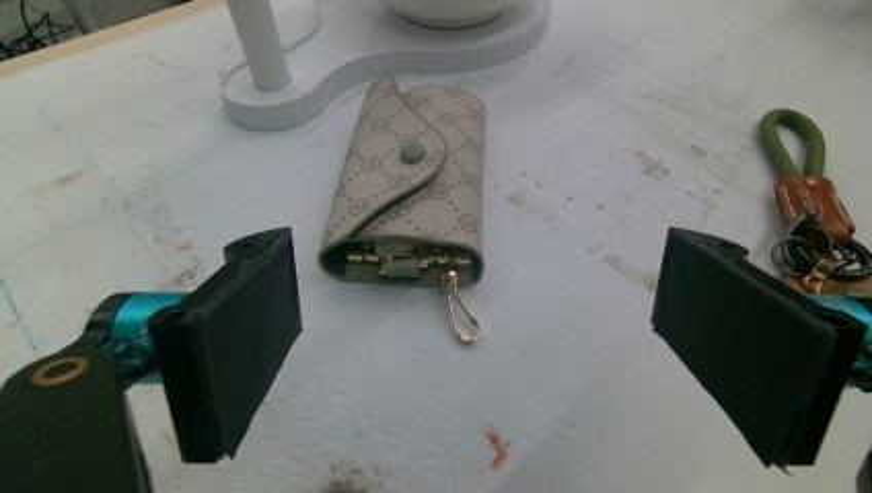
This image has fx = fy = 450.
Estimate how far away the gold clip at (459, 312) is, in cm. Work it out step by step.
Physical span ≈ 2.8 cm
Edges: (443, 275), (473, 342)
Span in pixels = sqrt((473 - 443)^2 + (342 - 275)^2) = 73 px
Distance from the camera = focal length * physical span / span in pixels = 450 * 2.8 / 73 = 17.3 cm
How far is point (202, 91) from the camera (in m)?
0.27
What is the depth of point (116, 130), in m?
0.24
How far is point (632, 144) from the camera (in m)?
0.23
